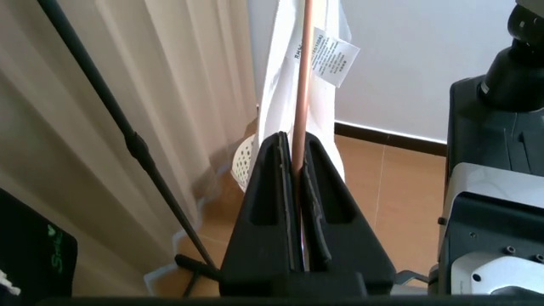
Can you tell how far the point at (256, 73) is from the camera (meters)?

1.490m

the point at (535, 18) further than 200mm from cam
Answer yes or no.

yes

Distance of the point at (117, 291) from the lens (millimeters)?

920mm

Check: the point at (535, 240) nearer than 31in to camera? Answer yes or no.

yes

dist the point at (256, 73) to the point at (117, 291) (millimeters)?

1153mm

